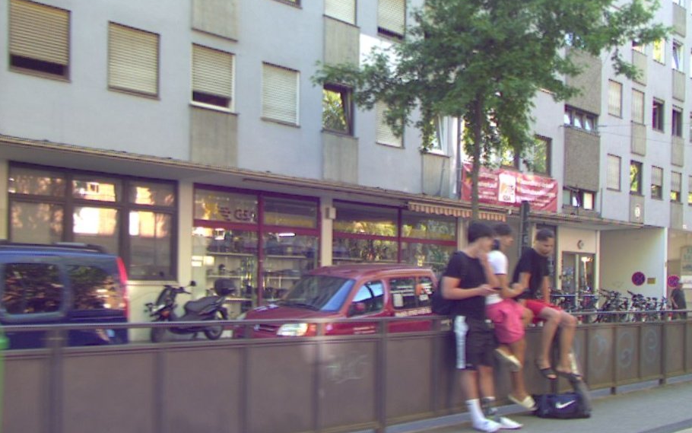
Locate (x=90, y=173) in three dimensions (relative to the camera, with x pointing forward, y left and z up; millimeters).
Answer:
(14741, 5123, 831)

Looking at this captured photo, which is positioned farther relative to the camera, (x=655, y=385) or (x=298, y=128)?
(x=298, y=128)

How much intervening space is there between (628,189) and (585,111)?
391 centimetres

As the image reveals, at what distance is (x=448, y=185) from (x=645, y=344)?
13011 millimetres

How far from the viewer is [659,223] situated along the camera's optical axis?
34.3 metres

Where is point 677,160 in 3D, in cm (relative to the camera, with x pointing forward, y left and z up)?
(3448, -1396, 219)

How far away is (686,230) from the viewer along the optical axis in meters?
37.7

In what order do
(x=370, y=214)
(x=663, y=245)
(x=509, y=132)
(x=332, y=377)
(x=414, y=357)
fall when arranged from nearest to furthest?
(x=332, y=377), (x=414, y=357), (x=509, y=132), (x=370, y=214), (x=663, y=245)

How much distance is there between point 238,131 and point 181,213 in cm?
236

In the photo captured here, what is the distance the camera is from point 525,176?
75.8 feet

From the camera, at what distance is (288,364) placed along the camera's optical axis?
17.6 ft

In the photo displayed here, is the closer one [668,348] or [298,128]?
[668,348]

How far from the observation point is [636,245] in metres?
34.9

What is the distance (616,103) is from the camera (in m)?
30.7

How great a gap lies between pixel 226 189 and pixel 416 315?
11.8 m

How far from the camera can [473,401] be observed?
6636 mm

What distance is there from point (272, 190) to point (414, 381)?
11643 millimetres

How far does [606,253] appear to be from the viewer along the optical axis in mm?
35695

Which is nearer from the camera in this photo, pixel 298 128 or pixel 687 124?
pixel 298 128

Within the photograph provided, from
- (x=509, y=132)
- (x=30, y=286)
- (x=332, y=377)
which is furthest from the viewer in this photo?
(x=509, y=132)

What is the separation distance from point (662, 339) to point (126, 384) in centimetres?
796

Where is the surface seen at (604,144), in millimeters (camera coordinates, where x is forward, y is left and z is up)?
(29797, -9503, 2482)

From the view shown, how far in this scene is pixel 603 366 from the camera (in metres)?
8.92
